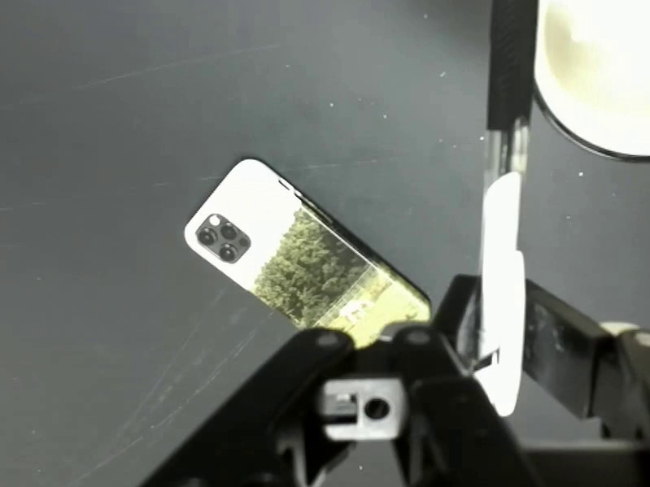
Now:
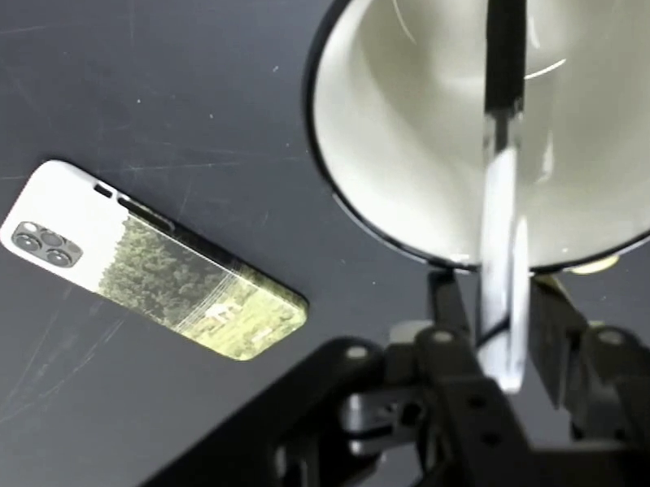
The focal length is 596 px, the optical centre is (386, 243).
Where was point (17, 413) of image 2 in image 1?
[122, 451]
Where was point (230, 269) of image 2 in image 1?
[372, 262]
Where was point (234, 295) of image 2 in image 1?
[370, 290]
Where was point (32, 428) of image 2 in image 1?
[130, 472]
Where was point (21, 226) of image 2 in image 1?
[207, 220]
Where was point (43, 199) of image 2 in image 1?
[233, 193]
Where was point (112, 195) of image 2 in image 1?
[290, 189]
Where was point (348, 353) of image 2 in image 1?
on the gripper
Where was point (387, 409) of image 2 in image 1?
on the gripper
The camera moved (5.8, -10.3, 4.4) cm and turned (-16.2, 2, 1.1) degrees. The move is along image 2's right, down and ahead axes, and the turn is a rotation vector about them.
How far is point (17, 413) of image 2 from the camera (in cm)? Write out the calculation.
Match in image 1: (122, 451)
Lens distortion: small
With the camera's turn undone = (122, 451) rotated by (16.2, -2, -1.1) degrees = (115, 281)
Disparity in y = 281 - 413 = -132 px
Pixels from centre = 281 - 243 = 38 px
Depth = (focal length * move down - pixels from centre * move ahead) / disparity = (596 * (-10.3) - 38 * 4.4) / (-132) = (-6138.8 - 167.2) / (-132) = -6306 / (-132) = 47.8 cm
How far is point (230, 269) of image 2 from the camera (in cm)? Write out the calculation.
Match in image 1: (372, 262)
Lens distortion: small
With the camera's turn undone = (372, 262) rotated by (16.2, -2, -1.1) degrees = (349, 91)
Disparity in y = 91 - 269 = -178 px
Pixels from centre = 91 - 243 = -152 px
Depth = (focal length * move down - pixels from centre * move ahead) / disparity = (596 * (-10.3) - (-152) * 4.4) / (-178) = (-6138.8 - (-668.8)) / (-178) = -5470 / (-178) = 30.7 cm
